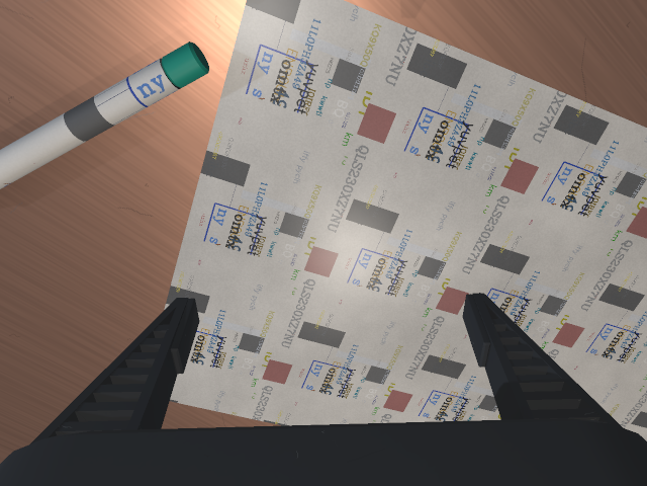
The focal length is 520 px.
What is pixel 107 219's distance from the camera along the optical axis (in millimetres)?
229

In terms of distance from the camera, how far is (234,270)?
0.24 meters

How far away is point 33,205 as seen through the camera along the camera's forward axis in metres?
0.23

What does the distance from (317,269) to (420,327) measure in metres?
0.06

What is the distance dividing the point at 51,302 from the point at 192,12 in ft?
0.48

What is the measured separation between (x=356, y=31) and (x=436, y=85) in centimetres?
3.8

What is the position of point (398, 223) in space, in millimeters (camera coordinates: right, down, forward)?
(34, -9, 232)

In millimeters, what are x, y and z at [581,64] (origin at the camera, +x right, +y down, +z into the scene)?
(104, -72, 202)

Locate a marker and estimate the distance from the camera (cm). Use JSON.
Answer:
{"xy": [73, 128], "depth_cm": 19.9}

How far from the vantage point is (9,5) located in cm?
19.1

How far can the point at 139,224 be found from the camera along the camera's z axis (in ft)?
0.76

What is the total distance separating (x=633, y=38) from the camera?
19.8 centimetres

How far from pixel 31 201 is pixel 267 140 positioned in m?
0.10

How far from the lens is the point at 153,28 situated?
7.67 inches

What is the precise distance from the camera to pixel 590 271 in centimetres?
24.6
